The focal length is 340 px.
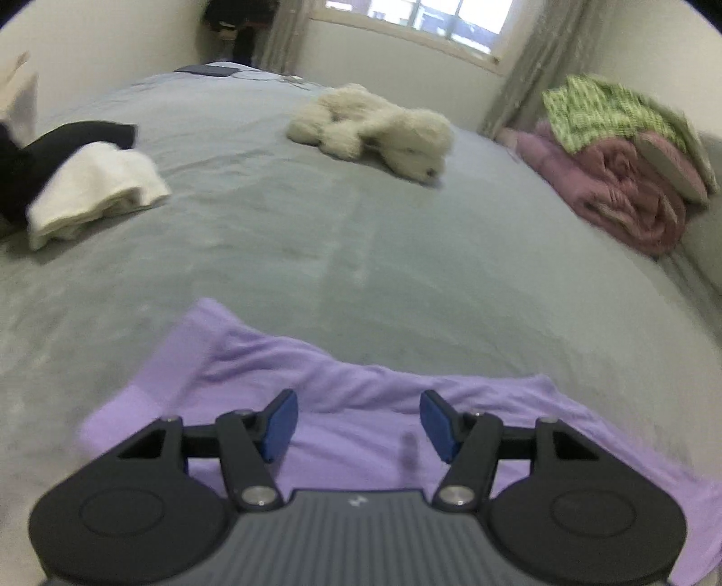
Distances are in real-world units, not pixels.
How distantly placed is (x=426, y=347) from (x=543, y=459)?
6.60 inches

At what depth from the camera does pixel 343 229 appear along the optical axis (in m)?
0.315

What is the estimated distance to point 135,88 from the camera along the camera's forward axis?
66.4cm

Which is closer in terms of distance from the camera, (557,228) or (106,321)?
(106,321)

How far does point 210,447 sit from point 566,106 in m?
1.338

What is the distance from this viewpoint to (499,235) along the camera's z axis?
0.433 meters

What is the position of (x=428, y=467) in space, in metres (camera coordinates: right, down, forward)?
(0.036, 0.077, 0.159)

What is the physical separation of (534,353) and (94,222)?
1.316 feet

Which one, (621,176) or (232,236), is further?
(621,176)

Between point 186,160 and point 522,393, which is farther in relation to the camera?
point 186,160

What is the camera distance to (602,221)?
30.32 inches

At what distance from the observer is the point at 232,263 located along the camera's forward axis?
9.23 inches

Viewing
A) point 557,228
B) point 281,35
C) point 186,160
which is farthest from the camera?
point 281,35

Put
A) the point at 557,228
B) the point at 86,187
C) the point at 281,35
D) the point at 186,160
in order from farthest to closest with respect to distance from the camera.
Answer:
the point at 281,35
the point at 557,228
the point at 186,160
the point at 86,187

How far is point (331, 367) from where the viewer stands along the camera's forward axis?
0.177 m

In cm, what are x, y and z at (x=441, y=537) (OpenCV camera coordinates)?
(1.4, 3.8, 4.8)

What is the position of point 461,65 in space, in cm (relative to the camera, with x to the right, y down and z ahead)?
(71.0, -173.2, 175.1)

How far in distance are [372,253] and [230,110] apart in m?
0.522

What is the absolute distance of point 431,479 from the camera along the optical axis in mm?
154

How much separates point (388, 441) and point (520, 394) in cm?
11.1

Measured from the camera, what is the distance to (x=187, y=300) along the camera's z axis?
0.199 metres

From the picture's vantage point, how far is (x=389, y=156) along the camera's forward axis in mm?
477

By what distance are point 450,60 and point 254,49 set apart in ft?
4.487
